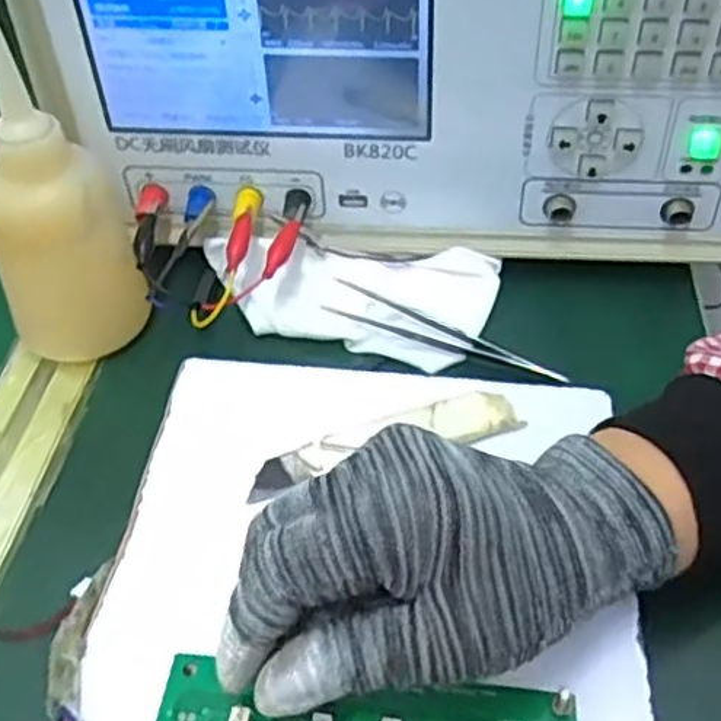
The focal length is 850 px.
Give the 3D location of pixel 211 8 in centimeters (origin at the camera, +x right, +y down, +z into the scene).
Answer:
(-6.6, -15.6, 36.6)

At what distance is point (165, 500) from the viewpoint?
1.142 ft

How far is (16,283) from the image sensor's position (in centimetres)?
39.3

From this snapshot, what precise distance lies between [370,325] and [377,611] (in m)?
0.176

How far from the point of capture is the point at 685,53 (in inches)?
13.85

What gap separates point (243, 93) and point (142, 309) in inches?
4.46

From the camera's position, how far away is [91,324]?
1.336 feet

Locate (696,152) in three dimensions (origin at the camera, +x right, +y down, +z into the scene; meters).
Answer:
(0.160, -0.099, 0.389)

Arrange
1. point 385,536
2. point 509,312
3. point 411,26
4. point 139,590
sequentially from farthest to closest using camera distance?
point 509,312 > point 411,26 > point 139,590 > point 385,536

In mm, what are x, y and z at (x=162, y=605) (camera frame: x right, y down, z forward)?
(-70, 86, 321)

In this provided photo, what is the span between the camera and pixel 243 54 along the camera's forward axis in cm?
38.0

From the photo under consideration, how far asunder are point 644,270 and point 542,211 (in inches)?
2.50

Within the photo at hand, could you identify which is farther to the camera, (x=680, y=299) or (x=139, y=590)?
(x=680, y=299)

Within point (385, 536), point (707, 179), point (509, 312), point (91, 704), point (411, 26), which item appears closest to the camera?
point (385, 536)

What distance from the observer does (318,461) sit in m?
0.354

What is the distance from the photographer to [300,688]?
263mm

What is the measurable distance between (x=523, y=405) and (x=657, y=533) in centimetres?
10.3

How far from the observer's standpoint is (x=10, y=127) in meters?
0.352

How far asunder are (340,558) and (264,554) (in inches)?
0.90

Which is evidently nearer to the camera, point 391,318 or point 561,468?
point 561,468

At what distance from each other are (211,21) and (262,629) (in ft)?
0.839

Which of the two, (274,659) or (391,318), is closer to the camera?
(274,659)

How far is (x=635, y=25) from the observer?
345 mm
